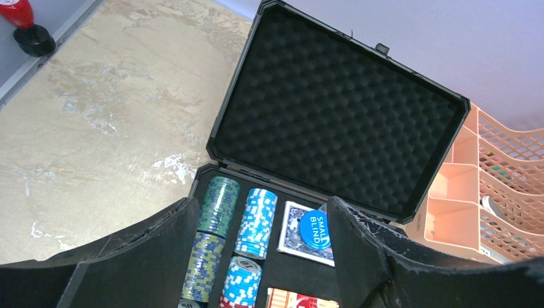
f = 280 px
Input: What's the as-the-crow-flies distance from the spot at pixel [186, 133] to the spot at pixel [251, 72] (centimetres)? Number only.
Output: 13.8
Input: For the log: distance between the spot at pixel [312, 138] and the spot at pixel [348, 225] (centimetres)? Number only.
Output: 28.8
Input: depth check: the spot at pixel [251, 72] beyond the spot at pixel [348, 225]? (Y/N)
Output: Y
Input: Between the spot at pixel [450, 199] and the spot at pixel [82, 240], which is further from where the shot was taken?
Output: spot at pixel [450, 199]
Input: Does the spot at pixel [214, 174] lie beyond 17 cm of the camera? (Y/N)
Output: Y
Input: what is distance of the spot at pixel [312, 138] to the camera
In centimetres, please. Number only.
Output: 38.9
Input: Tell me if the spot at pixel [186, 133] is beyond 100 cm from the camera. (Y/N)
Output: N
